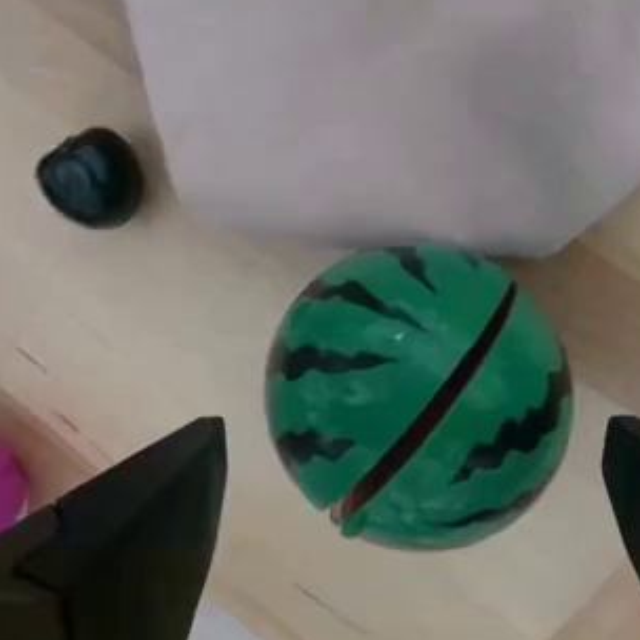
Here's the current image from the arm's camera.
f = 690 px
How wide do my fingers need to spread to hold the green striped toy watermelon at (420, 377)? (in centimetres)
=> 6.0 centimetres
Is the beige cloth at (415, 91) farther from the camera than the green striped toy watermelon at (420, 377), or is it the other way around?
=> the beige cloth
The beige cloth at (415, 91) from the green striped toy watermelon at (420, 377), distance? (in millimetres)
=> 62 millimetres
